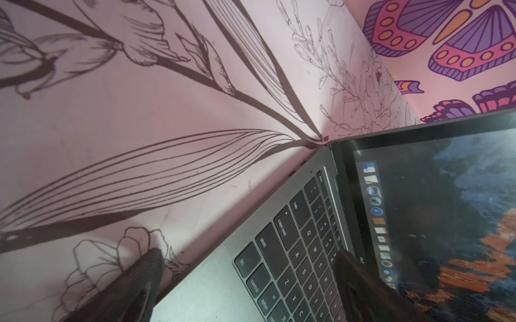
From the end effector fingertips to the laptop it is 0.142 meters.
